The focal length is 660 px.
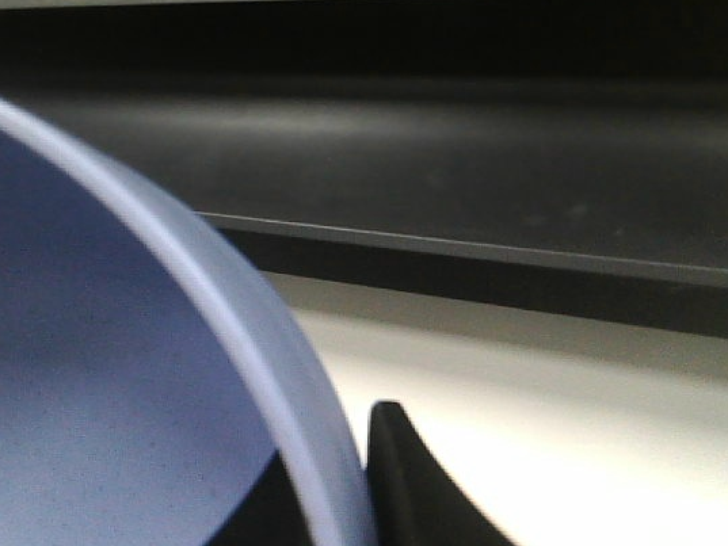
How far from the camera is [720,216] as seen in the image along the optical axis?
0.277 meters

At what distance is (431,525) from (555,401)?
27.8cm

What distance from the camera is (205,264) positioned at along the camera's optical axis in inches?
3.45

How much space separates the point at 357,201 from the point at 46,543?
20.6cm

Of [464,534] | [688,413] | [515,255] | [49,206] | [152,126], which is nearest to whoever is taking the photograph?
[464,534]

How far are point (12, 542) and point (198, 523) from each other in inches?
1.65

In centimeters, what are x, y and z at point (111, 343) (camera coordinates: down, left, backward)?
(1.5, 5.5, -14.5)

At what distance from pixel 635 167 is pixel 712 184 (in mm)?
32

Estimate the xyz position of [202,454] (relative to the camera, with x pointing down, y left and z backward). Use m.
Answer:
(0.040, 0.035, -0.145)

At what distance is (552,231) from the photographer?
11.44 inches

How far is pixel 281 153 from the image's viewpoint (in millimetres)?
342

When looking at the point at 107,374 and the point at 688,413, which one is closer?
the point at 107,374

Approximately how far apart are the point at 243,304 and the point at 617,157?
257 mm

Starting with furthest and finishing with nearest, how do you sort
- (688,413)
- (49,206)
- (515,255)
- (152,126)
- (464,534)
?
(152,126) → (688,413) → (515,255) → (49,206) → (464,534)

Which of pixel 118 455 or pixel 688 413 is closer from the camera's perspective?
pixel 118 455

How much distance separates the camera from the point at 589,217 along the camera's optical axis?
0.955 feet

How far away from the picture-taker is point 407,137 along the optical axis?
0.331 m

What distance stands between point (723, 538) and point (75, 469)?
29.8 centimetres

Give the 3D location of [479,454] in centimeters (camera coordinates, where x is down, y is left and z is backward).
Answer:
(9.4, -6.0, -34.7)

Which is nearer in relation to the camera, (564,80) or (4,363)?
(4,363)

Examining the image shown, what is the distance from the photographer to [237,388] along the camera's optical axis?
14.3 cm

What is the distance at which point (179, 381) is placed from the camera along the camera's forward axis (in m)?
0.145

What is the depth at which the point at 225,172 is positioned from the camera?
1.126 ft
